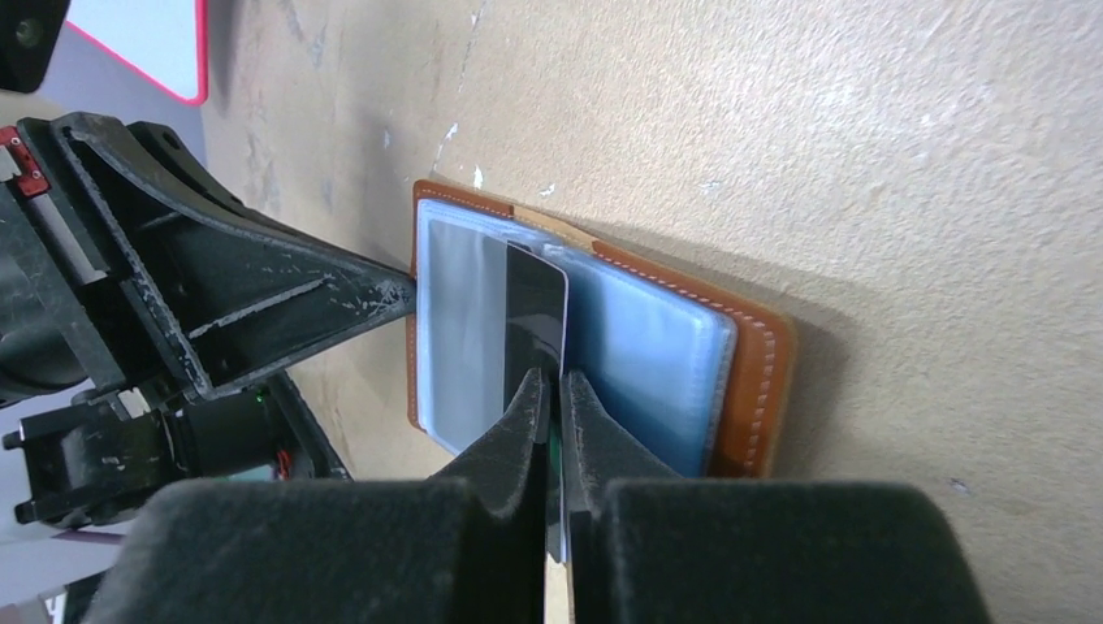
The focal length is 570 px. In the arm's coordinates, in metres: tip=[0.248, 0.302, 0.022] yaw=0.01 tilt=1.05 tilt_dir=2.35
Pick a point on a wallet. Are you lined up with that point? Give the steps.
Wallet: pixel (760, 380)
Going straight down, the gripper lands at: (596, 368)
Error right in the image ≈ 0.056 m
Error up in the image ≈ 0.013 m, ignoring height (the point only appears below the landing spot because of the viewpoint)
Image right, in the arm's axes = (cos(yaw), sin(yaw)) = (cos(0.01), sin(0.01)) = (1.000, 0.010)
Image up, in the arm's axes = (-sin(yaw), cos(yaw)) = (-0.010, 1.000)
Move = error right * image right + error up * image up = 0.056 * (1.000, 0.010) + 0.013 * (-0.010, 1.000) = (0.056, 0.014) m
Target = tip + move = (0.248, 0.302) + (0.056, 0.014) = (0.304, 0.316) m
Distance to move = sqrt(0.056^2 + 0.014^2) = 0.058 m
Lined up (within 0.02 m)? 0.058 >= 0.02, so no
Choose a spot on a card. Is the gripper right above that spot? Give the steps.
Card: pixel (536, 306)
Going straight down, the gripper lands at: (596, 368)
Error right in the image ≈ -0.008 m
Error up in the image ≈ 0.018 m
Image right, in the arm's axes = (cos(yaw), sin(yaw)) = (cos(0.01), sin(0.01)) = (1.000, 0.010)
Image up, in the arm's axes = (-sin(yaw), cos(yaw)) = (-0.010, 1.000)
Move = error right * image right + error up * image up = -0.008 * (1.000, 0.010) + 0.018 * (-0.010, 1.000) = (-0.008, 0.018) m
Target = tip + move = (0.248, 0.302) + (-0.008, 0.018) = (0.240, 0.320) m
Distance to move = sqrt((-0.008)^2 + 0.018^2) = 0.01970 m
Lined up (within 0.02 m)? 0.01970 < 0.02, so yes
